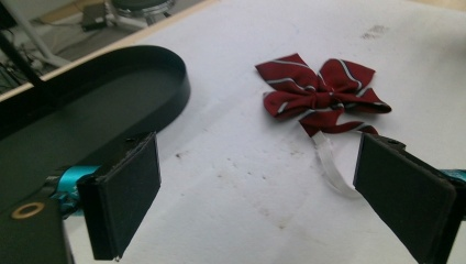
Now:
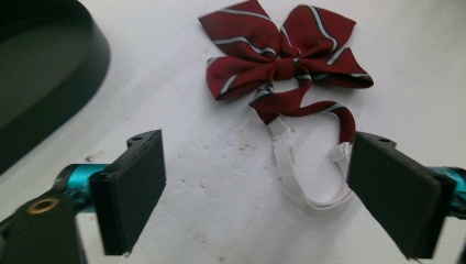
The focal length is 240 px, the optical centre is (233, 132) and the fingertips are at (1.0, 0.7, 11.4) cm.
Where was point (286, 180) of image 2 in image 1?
[329, 173]
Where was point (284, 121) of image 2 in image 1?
[324, 134]
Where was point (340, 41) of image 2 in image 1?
[363, 83]
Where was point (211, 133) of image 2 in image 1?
[268, 142]
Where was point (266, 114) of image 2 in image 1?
[311, 129]
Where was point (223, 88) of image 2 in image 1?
[279, 109]
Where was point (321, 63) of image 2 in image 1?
[350, 96]
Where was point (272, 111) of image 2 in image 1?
[315, 125]
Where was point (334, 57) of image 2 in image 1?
[360, 94]
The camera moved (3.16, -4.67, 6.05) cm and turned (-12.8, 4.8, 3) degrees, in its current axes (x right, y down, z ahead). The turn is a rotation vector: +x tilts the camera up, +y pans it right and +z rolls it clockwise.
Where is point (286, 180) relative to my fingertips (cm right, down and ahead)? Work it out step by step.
Same point in image 1: (329, 173)
Lens distortion: small
Corrected for the turn = (329, 173) rotated by (12.8, -4.8, -3) degrees = (306, 114)
Disparity in y = 114 − 180 = -66 px
Pixels from centre = 114 − 132 = -18 px
Depth = (focal length × move down − pixels from centre × move ahead) / disparity = (240 × (-4.67) − (-18) × 6.05) / (-66) = (-1120.8 − (-108.9)) / (-66) = -1011.9 / (-66) = 15.3 cm
Right of the camera = (x − centre x) × depth / focal length = (286 − 233) × 15.3 / 240 = 3.4 cm
Down from the camera = (y − centre y) × depth / focal length = (180 − 132) × 15.3 / 240 = 3.1 cm
Offset = (right, down, depth) − fingertips = (3.4, 3.1, 15.3) − (1.0, 0.7, 11.4) = (2.4, 2.4, 3.9) cm
Would closing now pinch that exact spot? no
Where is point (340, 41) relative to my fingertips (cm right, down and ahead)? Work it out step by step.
Same point in image 1: (363, 83)
Lens distortion: small
Corrected for the turn = (363, 83) rotated by (12.8, -4.8, -3) degrees = (343, 20)
Disparity in y = 20 − 41 = -21 px
Pixels from centre = 20 − 132 = -112 px
Depth = (focal length × move down − pixels from centre × move ahead) / disparity = (240 × (-4.67) − (-112) × 6.05) / (-21) = (-1120.8 − (-677.6)) / (-21) = -443.2 / (-21) = 21.1 cm
Right of the camera = (x − centre x) × depth / focal length = (340 − 233) × 21.1 / 240 = 9.4 cm
Down from the camera = (y − centre y) × depth / focal length = (41 − 132) × 21.1 / 240 = -8.0 cm
Offset = (right, down, depth) − fingertips = (9.4, -8.0, 21.1) − (1.0, 0.7, 11.4) = (8.4, -8.7, 9.7) cm
Would closing now pinch that exact spot? no
